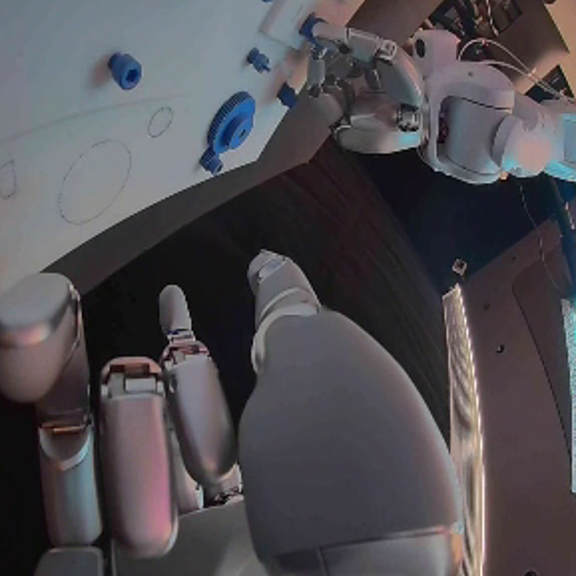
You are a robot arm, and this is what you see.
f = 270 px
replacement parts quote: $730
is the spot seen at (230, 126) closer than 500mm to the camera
yes

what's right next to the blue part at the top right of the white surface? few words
a grey robotic hand

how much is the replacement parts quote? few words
$730

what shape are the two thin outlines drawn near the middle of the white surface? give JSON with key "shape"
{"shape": "circle"}

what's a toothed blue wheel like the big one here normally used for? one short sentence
It's normally used to pass rotation to another toothed part.

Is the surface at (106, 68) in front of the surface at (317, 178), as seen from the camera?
yes

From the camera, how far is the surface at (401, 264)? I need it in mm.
about 2235mm

